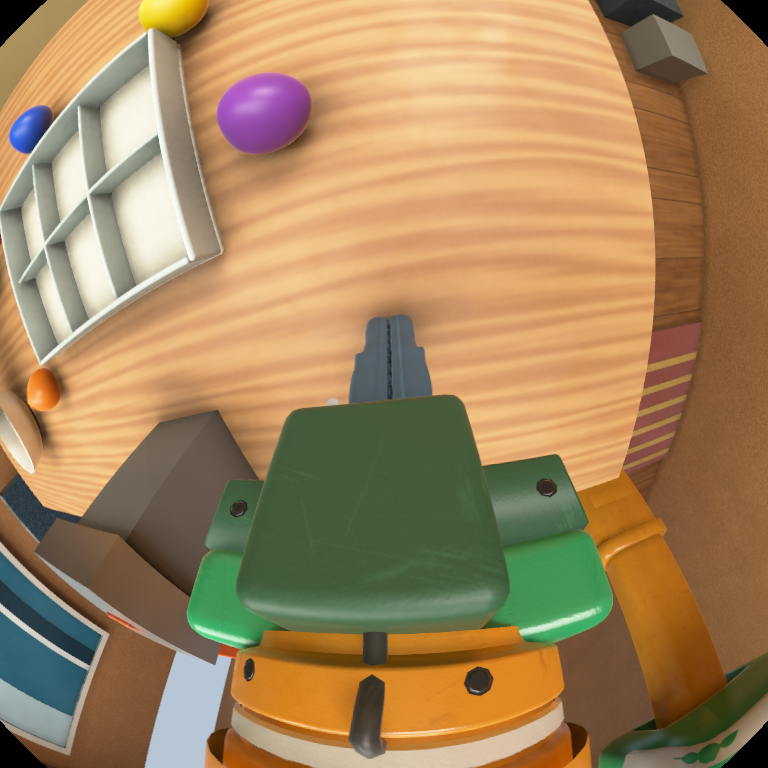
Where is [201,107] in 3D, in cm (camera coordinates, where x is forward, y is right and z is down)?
(10.1, -10.3, -15.7)

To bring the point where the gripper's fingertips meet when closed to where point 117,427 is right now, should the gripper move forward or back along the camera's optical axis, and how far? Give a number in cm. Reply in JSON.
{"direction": "forward", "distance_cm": 4.8}

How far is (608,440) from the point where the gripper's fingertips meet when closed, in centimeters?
19.9

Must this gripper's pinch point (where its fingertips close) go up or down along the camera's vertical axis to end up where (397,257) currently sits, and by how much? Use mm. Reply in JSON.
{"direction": "up", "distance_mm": 35}

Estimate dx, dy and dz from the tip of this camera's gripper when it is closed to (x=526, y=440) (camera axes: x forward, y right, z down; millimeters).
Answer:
(36, 99, 70)

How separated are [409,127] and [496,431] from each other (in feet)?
0.626

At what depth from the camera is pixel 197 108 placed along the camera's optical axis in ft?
0.332

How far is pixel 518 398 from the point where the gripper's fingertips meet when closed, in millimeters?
94

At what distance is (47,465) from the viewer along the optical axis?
27.5cm

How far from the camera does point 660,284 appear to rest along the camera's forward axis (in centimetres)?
89.3

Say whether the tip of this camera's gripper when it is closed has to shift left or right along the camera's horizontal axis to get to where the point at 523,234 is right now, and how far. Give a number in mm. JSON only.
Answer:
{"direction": "right", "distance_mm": 70}

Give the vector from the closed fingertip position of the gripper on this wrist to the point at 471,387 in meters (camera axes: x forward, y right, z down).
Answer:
(0.017, 0.050, 0.032)

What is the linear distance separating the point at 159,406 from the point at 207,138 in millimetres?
194

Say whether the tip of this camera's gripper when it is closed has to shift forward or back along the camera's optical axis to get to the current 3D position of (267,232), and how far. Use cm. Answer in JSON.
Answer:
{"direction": "back", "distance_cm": 2.4}

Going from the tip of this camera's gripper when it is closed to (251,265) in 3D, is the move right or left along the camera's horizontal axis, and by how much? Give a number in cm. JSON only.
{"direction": "left", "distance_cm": 7.6}

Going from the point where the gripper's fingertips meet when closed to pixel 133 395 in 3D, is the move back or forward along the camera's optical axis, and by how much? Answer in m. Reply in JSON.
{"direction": "forward", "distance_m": 0.029}

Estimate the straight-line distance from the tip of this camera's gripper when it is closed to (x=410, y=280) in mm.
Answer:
29

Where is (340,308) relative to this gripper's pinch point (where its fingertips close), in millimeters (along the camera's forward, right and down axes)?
(-4, -27, -11)

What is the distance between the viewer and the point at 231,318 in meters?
0.165

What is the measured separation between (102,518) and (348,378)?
0.175m
